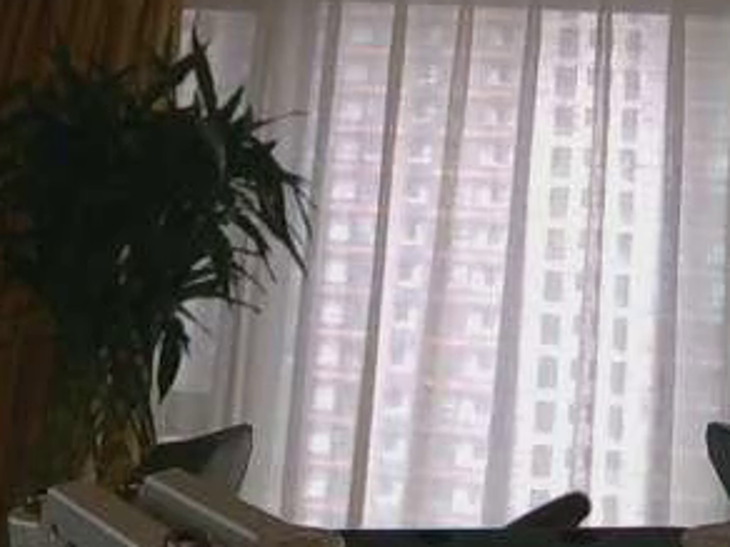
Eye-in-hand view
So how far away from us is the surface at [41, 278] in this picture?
193 cm

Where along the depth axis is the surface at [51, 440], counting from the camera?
198 cm

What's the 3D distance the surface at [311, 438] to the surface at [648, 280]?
97 cm

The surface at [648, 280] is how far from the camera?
254 cm

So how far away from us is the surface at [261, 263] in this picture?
270 cm

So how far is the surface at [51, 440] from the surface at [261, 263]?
86 cm

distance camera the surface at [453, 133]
267 cm

